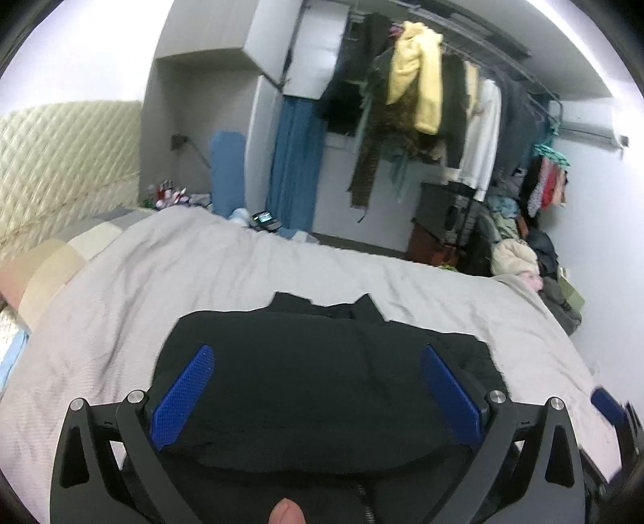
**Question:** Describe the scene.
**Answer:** A bedroom is seen from behind a gripper with blue pads, facing a bed with a pale cover and a dark garment lying on it. Behind the bed, clothes hang from a ceiling-mounted rail near a window, with more clothes and bags piled below. A pale cabinet and a blue curtain are to the left of the hanging clothes.

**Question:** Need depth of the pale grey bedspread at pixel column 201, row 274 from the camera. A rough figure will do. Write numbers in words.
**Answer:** five hundred eighty-one millimetres

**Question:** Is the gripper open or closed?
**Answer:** Open

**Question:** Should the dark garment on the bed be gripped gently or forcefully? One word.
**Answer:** Gently

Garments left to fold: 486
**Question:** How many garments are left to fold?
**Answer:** There are 486 garments left to fold.

